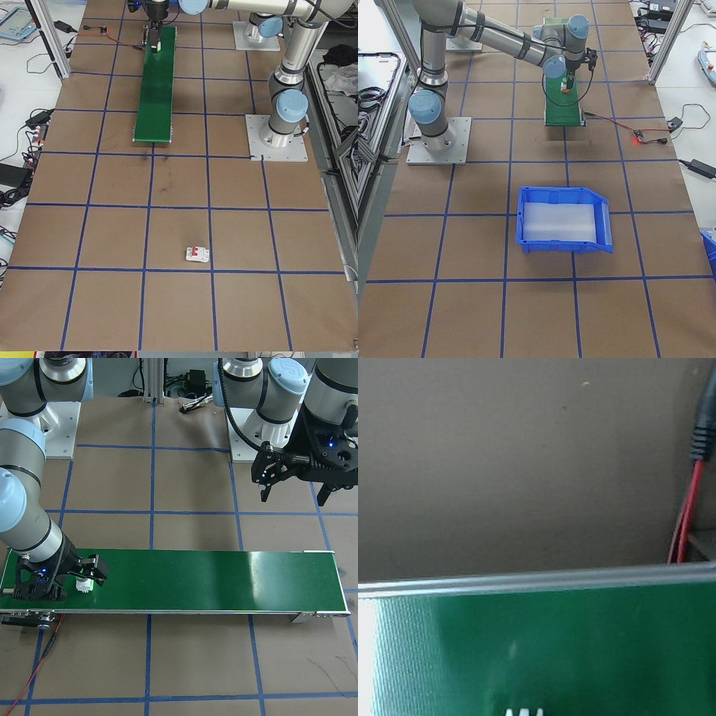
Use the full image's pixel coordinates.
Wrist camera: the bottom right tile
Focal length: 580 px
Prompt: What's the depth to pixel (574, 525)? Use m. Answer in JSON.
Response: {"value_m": 0.240}

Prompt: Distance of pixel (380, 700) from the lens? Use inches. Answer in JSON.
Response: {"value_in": 7.1}

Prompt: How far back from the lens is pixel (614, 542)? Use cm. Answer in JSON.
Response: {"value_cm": 24.0}

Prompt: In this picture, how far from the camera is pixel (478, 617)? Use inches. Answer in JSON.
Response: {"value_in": 6.9}

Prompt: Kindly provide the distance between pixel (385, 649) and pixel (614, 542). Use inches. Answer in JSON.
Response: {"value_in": 4.1}

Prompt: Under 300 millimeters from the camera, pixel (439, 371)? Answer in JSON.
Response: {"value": true}

